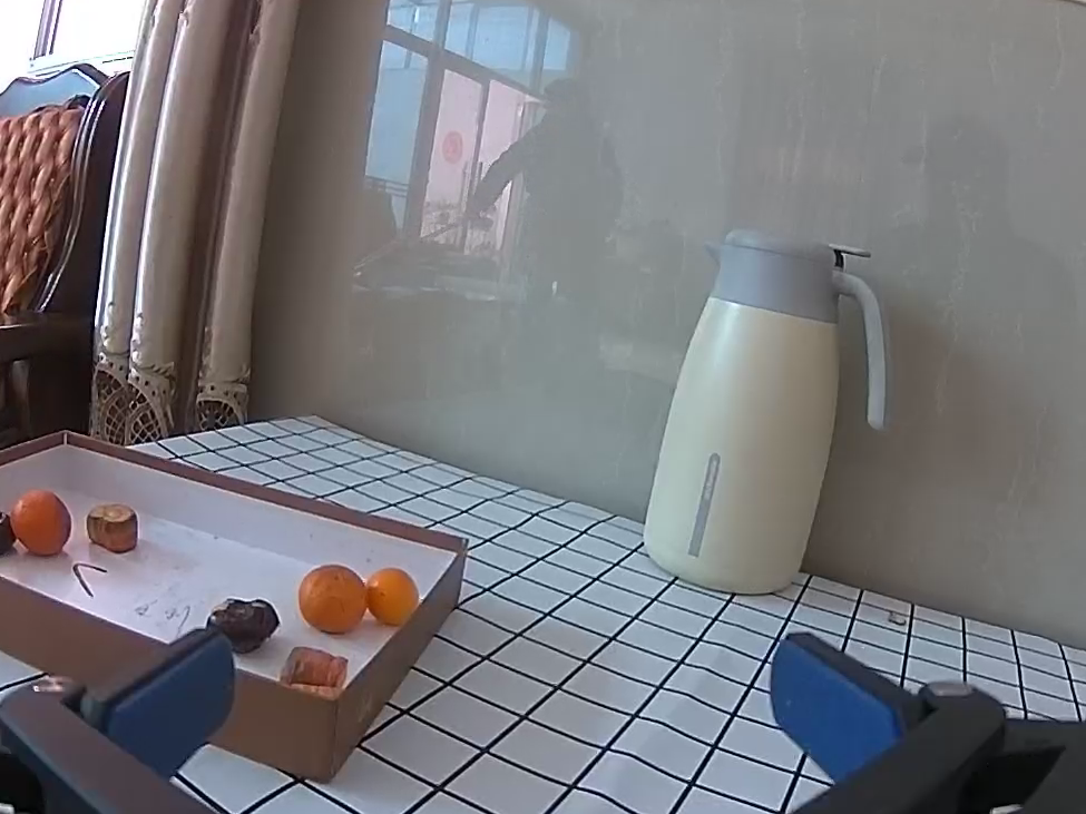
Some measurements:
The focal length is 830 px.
If the cream thermos jug started tipping sideways toward the smaller orange at (x=331, y=597), which side of the cream thermos jug, right or left as the camera sees it, would need a brace?
[A] left [B] right
Answer:
[A]
Would nudging the smaller orange at (x=331, y=597) leftward in the camera's view give it more room from the cream thermos jug?
[A] yes [B] no
Answer:
[A]
If this photo were printed mirror-reversed across a two-page spread, which page would the box at (x=219, y=537) be on, right or left?
[A] right [B] left
Answer:
[A]
